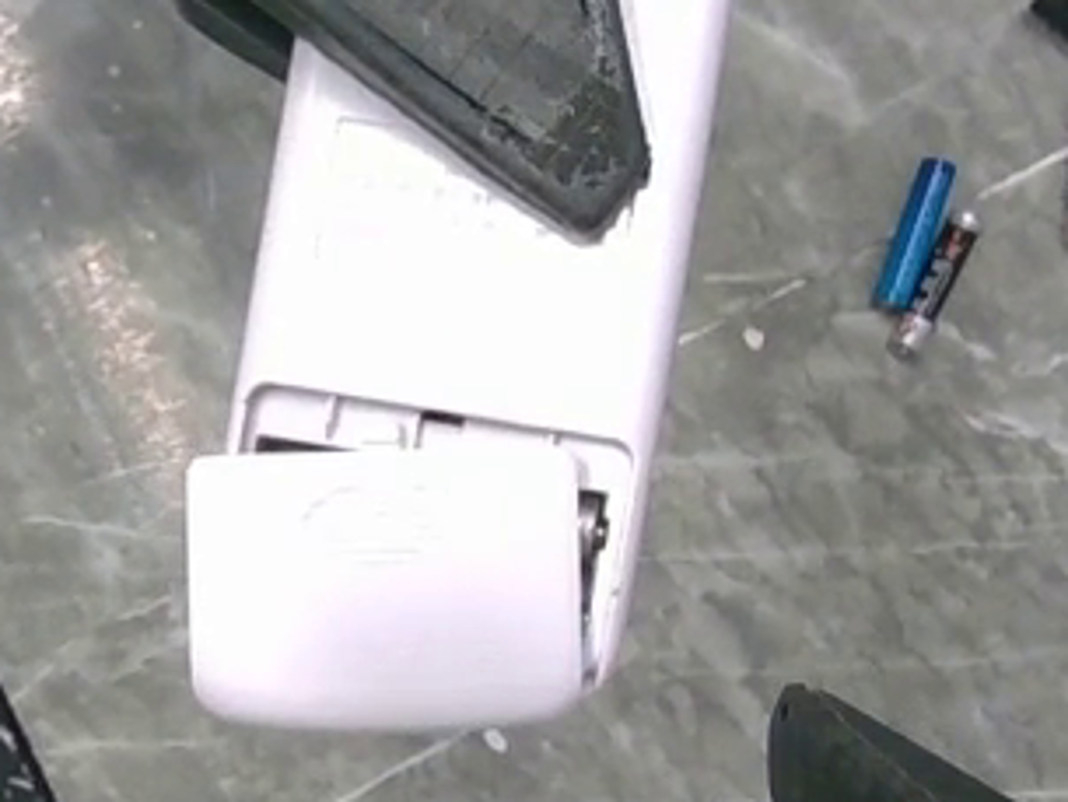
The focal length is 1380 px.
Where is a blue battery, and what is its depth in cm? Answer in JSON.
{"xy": [936, 176], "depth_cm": 38.9}
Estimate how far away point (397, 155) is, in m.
0.172
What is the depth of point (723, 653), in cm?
41.2
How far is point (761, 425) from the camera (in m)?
0.407
